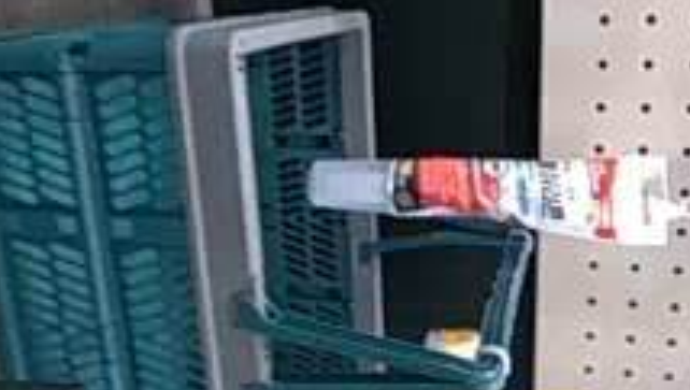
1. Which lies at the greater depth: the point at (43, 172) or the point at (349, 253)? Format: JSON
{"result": "point at (349, 253)"}
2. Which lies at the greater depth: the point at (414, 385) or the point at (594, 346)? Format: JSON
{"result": "point at (594, 346)"}
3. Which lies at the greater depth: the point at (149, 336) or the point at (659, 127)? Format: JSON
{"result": "point at (659, 127)"}
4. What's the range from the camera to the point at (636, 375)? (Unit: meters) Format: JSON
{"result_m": 0.509}
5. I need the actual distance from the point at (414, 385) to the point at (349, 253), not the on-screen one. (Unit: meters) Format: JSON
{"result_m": 0.209}
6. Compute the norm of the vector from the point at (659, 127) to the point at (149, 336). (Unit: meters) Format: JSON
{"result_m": 0.339}
